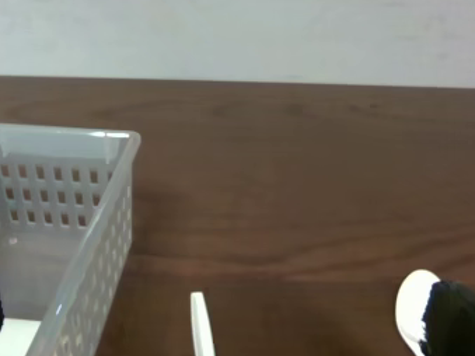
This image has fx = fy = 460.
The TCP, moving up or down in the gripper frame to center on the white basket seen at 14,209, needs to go 12.1 cm down.
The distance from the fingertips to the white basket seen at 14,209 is 29.9 cm.
